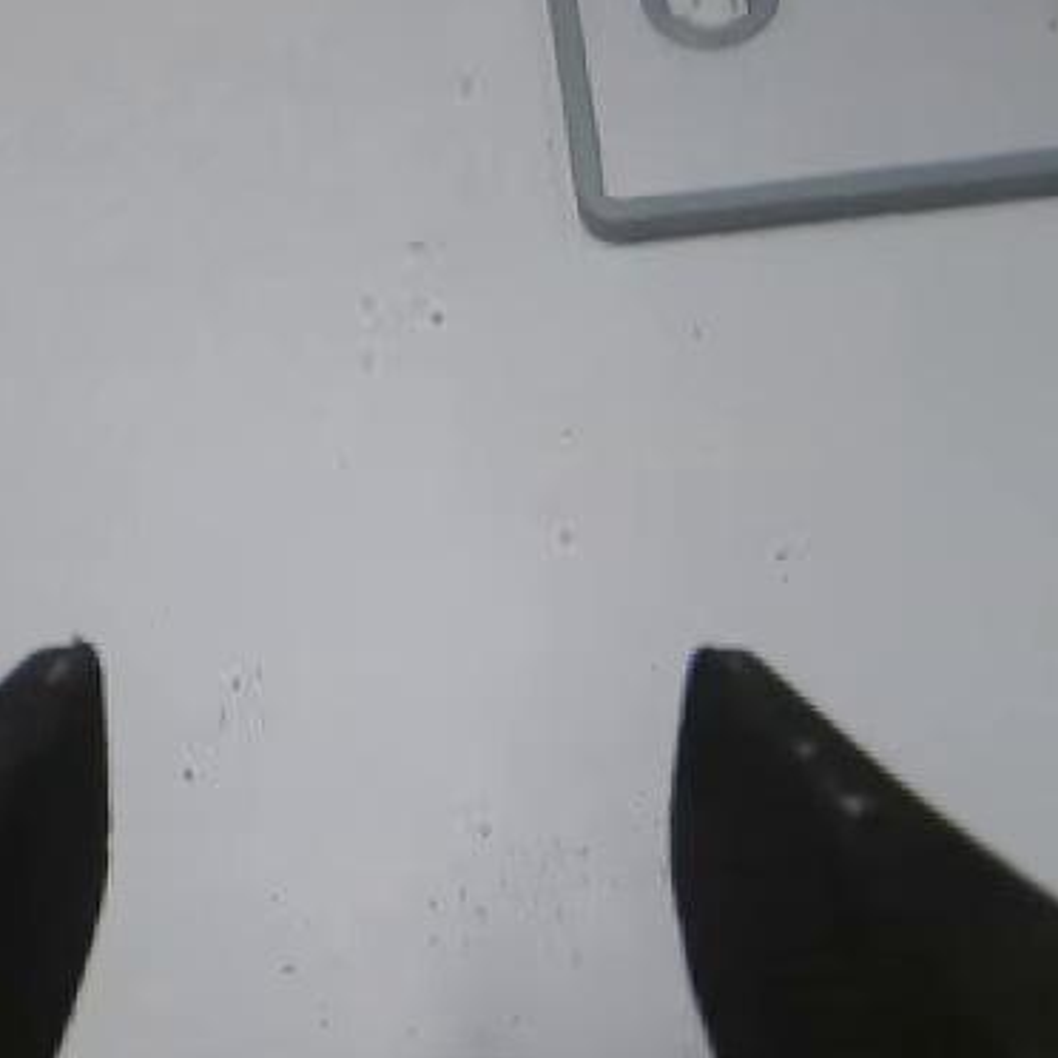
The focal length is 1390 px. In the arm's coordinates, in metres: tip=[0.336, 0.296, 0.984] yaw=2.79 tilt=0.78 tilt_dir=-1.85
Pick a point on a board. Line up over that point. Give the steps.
Board: at (868, 180)
Going straight down, the gripper lands at: (446, 913)
Gap right in the picture: about 0.123 m
Gap up in the picture: about 0.193 m
Picture right, in the arm's axes = (cos(yaw), sin(yaw)) = (cos(2.79), sin(2.79)) = (-0.939, 0.344)
Picture up, in the arm's axes = (-sin(yaw), cos(yaw)) = (-0.344, -0.939)
Move = gap right * picture right + gap up * picture up = 0.123 * (-0.939, 0.344) + 0.193 * (-0.344, -0.939) = (-0.182, -0.139) m
New position = tip + move = (0.336, 0.296) + (-0.182, -0.139) = (0.154, 0.157) m
Distance to move = sqrt((-0.182)^2 + (-0.139)^2) = 0.229 m
Lined up already (within 0.02 m)? 0.229 >= 0.02, so no
